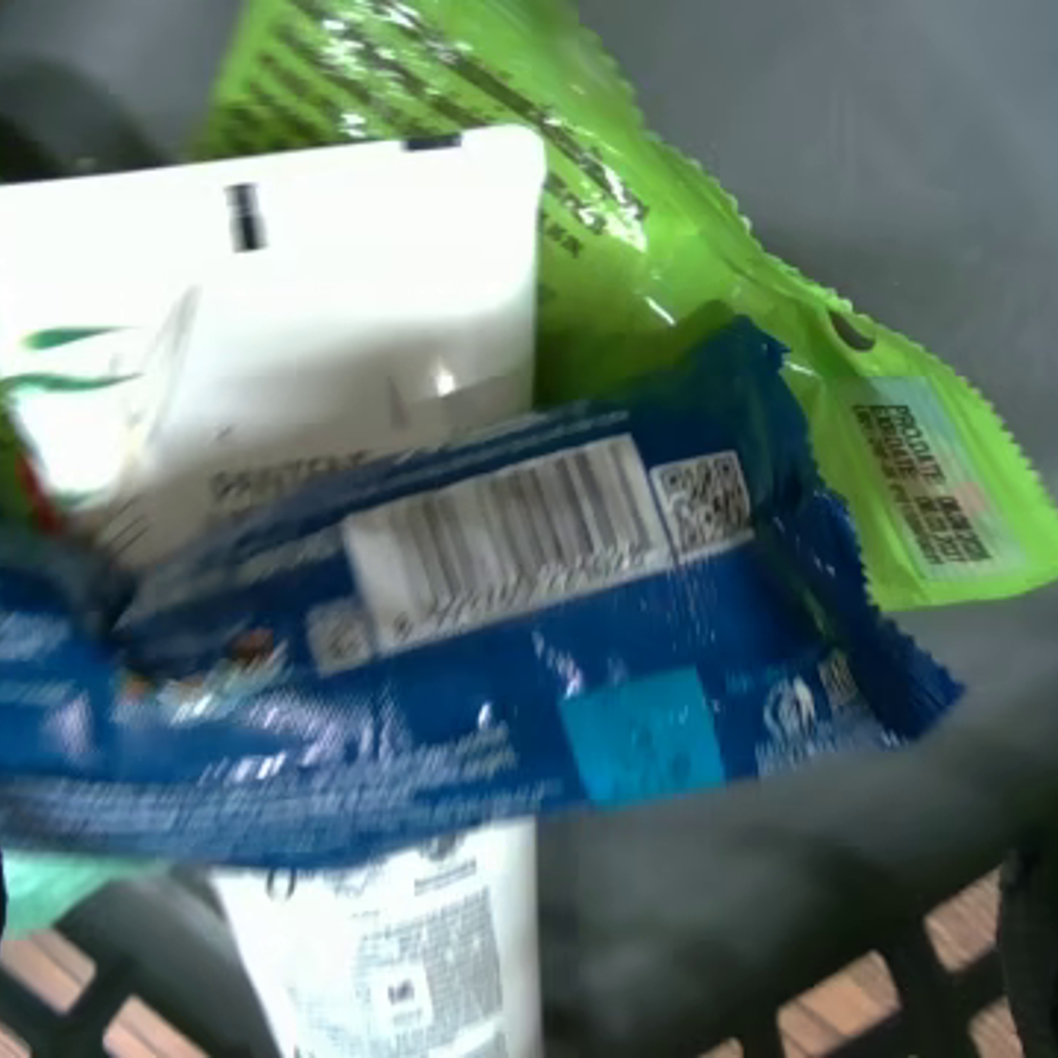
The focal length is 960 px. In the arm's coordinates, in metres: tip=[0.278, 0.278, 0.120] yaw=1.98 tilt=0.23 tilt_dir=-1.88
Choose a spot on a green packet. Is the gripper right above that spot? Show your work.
Green packet: pixel (345, 69)
Where the gripper would land: (512, 753)
Gap right in the image: about -0.029 m
Gap up in the image: about 0.081 m
Image right, in the arm's axes = (cos(yaw), sin(yaw)) = (cos(1.98), sin(1.98)) = (-0.398, 0.917)
Image up, in the arm's axes = (-sin(yaw), cos(yaw)) = (-0.917, -0.398)
Move = gap right * image right + gap up * image up = -0.029 * (-0.398, 0.917) + 0.081 * (-0.917, -0.398) = (-0.063, -0.059) m
Target = tip + move = (0.278, 0.278) + (-0.063, -0.059) = (0.215, 0.219) m
Distance to move = sqrt((-0.063)^2 + (-0.059)^2) = 0.086 m
Lined up (within 0.02 m)? 0.086 >= 0.02, so no
